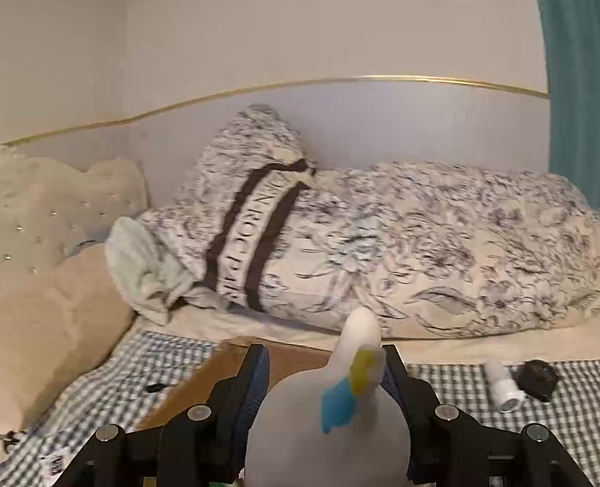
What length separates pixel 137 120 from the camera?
1.520 metres

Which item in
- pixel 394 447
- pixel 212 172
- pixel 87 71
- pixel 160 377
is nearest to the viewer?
pixel 394 447

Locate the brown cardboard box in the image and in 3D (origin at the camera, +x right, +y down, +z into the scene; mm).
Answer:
(194, 384), at (-118, 151, 309)

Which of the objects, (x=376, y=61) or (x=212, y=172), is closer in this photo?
(x=212, y=172)

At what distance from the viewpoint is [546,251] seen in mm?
535

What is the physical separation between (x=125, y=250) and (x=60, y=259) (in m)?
0.699

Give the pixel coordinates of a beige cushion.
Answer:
(45, 327)

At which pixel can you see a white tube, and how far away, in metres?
(503, 384), 0.367 metres

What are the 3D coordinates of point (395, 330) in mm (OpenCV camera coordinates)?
(171, 155, 537)

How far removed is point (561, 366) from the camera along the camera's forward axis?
0.385m

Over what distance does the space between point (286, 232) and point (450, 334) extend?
361 mm

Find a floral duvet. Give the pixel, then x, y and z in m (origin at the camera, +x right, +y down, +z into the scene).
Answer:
(436, 250), at (0.256, 0.010, 0.559)

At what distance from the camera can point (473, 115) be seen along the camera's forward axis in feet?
3.378

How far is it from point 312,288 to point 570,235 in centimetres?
60.9

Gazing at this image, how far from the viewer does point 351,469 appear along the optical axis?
57 millimetres

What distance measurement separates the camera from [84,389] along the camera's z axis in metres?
0.433

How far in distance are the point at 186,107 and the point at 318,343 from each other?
52.75 inches

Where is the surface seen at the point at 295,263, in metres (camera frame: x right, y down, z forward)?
(-0.009, 0.036, 0.574)

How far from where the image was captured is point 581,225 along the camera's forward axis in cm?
55.2

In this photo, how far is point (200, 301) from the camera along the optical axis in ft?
2.399

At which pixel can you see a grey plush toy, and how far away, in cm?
[328, 466], 5.8 cm

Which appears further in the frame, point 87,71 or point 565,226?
point 87,71
